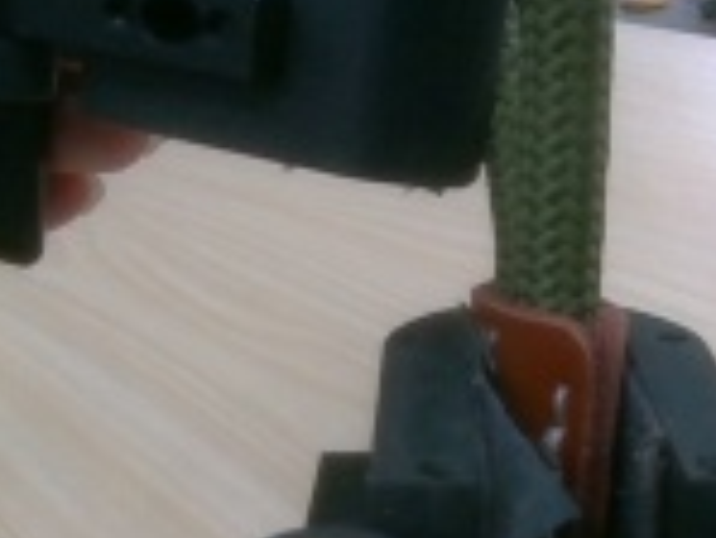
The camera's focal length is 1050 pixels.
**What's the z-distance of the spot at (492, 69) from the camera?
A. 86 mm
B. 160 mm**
A

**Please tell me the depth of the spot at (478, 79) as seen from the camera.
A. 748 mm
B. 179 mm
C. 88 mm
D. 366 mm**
C

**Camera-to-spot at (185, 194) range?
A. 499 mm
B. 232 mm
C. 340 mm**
A

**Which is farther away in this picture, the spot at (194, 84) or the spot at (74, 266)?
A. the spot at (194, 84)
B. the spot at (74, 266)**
B

